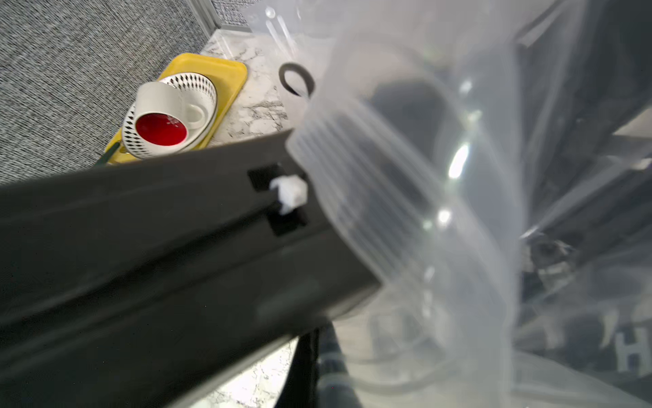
Of the spot at pixel column 74, row 79 and the spot at pixel column 255, row 387, which is a longer way from the camera?
Answer:
spot at pixel column 74, row 79
Please verify whether the lens is less than 400mm from the spot at pixel column 238, row 100. True or false?
Answer:
False
Is the spot at pixel column 280, row 374 located more distant from the camera compared to the spot at pixel column 292, row 362? True or false?
Answer:
True
What's the depth of the spot at pixel column 69, row 61 in this frame, in millimeters? Leave out the unit.
Answer:
433
